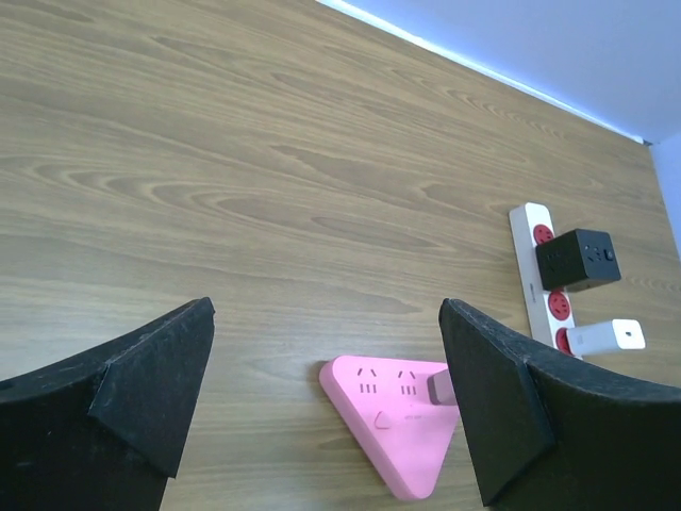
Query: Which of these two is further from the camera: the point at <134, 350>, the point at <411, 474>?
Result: The point at <411, 474>.
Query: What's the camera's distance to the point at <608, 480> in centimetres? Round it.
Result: 6 centimetres.
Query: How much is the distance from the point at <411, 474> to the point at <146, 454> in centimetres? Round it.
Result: 29 centimetres.
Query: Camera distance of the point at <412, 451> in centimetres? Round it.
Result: 35 centimetres.
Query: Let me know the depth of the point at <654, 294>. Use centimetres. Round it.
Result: 66 centimetres.
